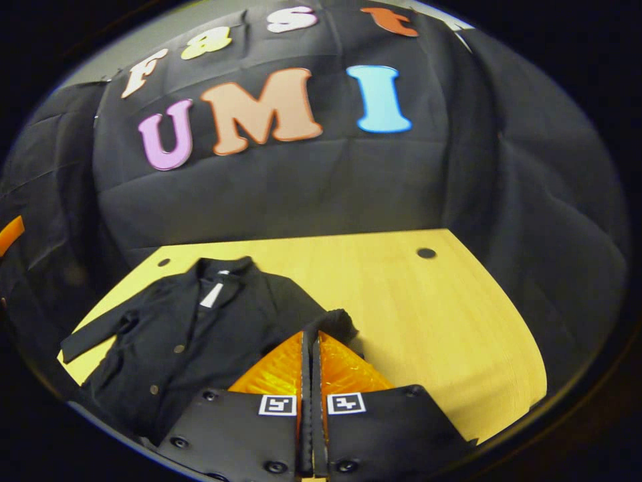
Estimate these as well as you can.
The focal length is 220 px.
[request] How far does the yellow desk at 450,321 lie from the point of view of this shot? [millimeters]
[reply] ~346 mm
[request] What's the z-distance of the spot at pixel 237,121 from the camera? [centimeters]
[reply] ~59.1 cm
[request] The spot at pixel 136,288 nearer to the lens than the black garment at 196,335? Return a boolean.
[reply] false
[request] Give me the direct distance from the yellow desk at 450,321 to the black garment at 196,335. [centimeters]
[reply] ~49.9 cm
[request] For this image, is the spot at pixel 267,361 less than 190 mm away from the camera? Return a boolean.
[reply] true
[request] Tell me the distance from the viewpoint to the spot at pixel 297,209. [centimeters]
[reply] ~74.1 cm
